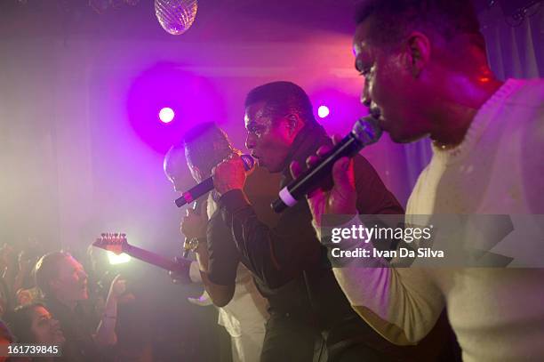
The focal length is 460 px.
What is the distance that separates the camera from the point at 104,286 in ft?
15.0

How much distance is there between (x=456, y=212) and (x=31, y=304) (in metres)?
2.81

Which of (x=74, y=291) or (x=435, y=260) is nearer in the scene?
(x=435, y=260)

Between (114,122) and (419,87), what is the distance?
5.75 meters

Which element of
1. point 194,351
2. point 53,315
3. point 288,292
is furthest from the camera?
point 194,351

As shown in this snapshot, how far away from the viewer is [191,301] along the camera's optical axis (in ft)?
12.8

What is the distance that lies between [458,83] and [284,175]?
982mm

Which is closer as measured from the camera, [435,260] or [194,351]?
[435,260]

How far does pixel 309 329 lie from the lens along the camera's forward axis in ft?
6.21

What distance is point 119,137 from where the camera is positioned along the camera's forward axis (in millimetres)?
6242

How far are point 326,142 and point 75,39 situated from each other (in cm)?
522

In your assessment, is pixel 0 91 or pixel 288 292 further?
pixel 0 91

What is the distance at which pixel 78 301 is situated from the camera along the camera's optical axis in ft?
12.0

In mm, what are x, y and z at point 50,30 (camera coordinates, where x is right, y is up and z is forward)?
(-2740, 1856, 5734)

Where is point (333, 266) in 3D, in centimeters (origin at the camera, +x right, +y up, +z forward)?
(17, -23, 127)

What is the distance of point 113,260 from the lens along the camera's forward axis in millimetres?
4645

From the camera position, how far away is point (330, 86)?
22.8 feet

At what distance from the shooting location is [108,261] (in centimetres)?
503

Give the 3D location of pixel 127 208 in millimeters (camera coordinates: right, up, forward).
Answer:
(-1934, -369, 6215)

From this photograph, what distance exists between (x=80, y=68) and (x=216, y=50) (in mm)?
1831

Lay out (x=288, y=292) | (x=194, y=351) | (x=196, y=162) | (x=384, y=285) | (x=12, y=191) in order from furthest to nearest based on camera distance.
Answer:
(x=12, y=191) → (x=194, y=351) → (x=196, y=162) → (x=288, y=292) → (x=384, y=285)

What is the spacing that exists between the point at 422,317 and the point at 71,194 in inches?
219

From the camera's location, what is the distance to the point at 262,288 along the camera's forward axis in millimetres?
2168
